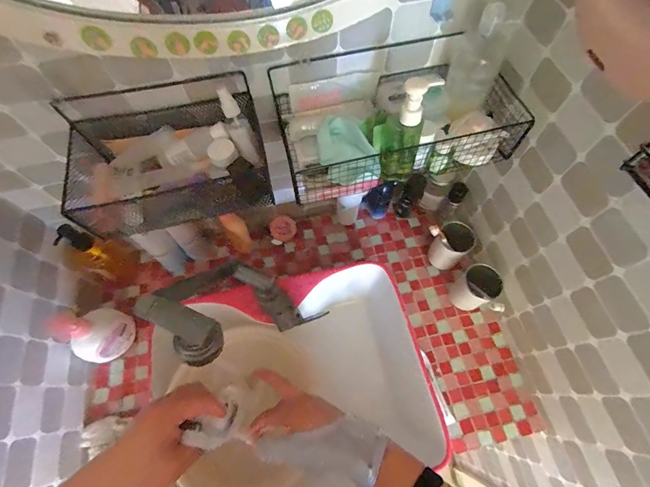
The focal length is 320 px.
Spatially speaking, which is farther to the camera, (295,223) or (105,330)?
(295,223)

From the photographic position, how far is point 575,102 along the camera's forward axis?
0.420m

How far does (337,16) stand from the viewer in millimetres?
390

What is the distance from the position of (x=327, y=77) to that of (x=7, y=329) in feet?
2.071

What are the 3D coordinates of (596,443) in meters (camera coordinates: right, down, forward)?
(0.431, 0.319, 0.501)

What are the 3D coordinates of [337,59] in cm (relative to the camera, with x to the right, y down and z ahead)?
(1.9, -26.7, 46.0)

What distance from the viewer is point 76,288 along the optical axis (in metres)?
0.640

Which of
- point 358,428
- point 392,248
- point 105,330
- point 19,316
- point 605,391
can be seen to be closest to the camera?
point 358,428

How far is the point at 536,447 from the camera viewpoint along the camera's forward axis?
0.660m

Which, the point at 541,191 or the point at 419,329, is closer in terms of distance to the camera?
the point at 541,191

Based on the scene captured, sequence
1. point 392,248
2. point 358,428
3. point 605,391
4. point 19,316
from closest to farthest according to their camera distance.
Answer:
1. point 358,428
2. point 605,391
3. point 19,316
4. point 392,248

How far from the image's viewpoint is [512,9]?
457 mm

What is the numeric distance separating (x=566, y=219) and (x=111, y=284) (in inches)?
33.86

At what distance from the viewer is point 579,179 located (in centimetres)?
43.5

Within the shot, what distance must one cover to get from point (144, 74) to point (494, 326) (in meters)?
0.776

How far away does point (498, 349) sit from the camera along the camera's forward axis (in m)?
0.690

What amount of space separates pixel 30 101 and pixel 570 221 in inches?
30.04

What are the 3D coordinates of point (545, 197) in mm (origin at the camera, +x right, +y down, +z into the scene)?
(347, -73, 498)

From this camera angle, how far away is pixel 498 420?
622 mm

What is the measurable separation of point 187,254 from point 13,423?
375 mm

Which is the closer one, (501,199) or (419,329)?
(501,199)

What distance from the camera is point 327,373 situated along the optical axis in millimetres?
584

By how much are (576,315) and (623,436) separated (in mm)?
176
